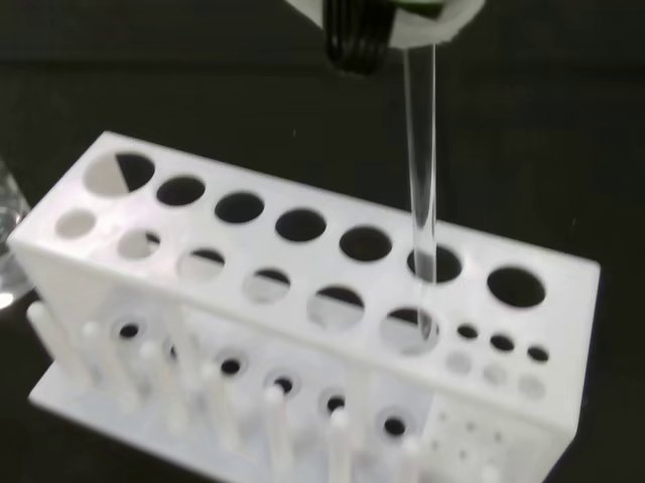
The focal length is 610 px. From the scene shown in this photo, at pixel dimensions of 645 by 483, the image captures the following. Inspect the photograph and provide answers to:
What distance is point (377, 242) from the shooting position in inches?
14.19

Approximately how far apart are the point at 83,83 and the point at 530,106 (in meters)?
0.328

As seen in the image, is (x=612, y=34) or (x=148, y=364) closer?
(x=148, y=364)

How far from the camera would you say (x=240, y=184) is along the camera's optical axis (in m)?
0.270

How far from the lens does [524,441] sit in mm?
245

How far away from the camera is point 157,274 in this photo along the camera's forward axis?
0.780 ft

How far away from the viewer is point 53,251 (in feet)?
0.814

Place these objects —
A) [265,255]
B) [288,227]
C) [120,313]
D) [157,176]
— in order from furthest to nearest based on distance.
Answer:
1. [288,227]
2. [120,313]
3. [157,176]
4. [265,255]

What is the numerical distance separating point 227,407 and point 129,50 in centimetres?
34.5

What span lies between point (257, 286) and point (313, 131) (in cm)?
13.6

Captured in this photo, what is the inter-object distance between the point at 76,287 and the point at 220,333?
7.3cm

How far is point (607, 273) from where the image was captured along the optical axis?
343 millimetres

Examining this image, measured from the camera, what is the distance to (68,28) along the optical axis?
20.25 inches

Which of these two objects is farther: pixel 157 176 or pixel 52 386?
pixel 52 386

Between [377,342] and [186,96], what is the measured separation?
30.2 cm

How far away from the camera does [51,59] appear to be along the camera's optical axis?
48.7 cm

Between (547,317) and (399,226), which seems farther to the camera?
(399,226)

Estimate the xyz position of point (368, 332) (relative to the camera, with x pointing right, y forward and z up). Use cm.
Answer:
(1.5, 21.9, -3.2)

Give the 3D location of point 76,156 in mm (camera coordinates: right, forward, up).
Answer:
(-167, 415, 58)

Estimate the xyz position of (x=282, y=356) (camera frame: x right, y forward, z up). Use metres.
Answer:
(-0.022, 0.310, -0.058)

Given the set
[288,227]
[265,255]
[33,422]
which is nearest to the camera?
[265,255]

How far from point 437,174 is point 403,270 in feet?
0.569

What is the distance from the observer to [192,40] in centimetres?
49.9
